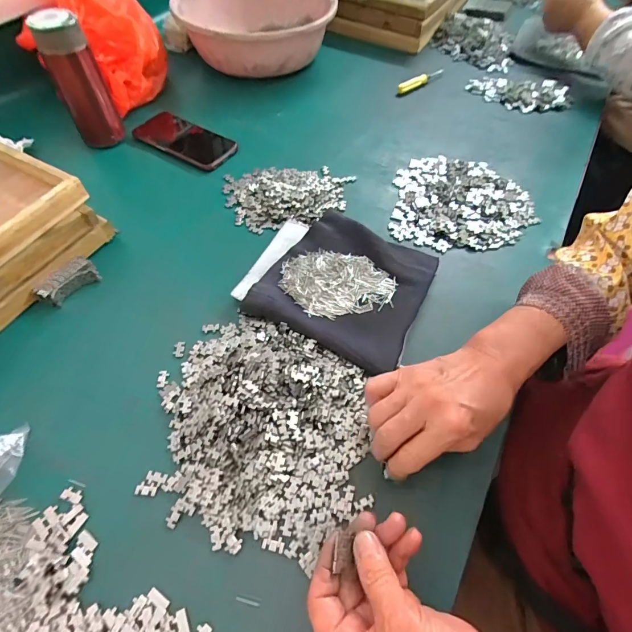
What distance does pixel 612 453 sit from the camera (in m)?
0.253

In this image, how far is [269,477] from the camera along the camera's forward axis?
32.9 centimetres

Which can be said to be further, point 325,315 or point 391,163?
point 391,163

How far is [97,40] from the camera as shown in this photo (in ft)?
1.989

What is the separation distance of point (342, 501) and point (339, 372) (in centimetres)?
11.8

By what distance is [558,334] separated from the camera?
0.322m

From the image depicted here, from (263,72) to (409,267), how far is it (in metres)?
0.484

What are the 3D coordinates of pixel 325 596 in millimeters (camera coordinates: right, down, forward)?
(6, 188, 257)

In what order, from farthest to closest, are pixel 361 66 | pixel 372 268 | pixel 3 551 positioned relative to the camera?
pixel 361 66 > pixel 372 268 > pixel 3 551

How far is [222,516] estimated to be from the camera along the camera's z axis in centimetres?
31.4

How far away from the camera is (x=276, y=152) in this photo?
2.261 ft

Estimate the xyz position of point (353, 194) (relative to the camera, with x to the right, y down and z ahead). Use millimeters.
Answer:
(53, -173, 546)

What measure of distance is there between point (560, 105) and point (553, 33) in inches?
7.48

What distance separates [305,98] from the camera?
0.688 m

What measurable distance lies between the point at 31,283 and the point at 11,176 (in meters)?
0.147

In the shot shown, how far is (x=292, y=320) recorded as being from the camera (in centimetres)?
41.0

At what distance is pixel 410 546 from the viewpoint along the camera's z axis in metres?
0.270

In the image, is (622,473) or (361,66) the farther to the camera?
(361,66)

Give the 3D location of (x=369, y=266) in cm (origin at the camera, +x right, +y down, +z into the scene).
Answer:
(6.3, -5.9, 45.6)

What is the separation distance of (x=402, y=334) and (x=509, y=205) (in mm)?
268

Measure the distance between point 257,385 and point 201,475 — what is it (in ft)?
0.296

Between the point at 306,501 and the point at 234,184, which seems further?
the point at 234,184

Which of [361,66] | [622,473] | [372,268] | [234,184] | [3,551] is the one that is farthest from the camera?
[361,66]
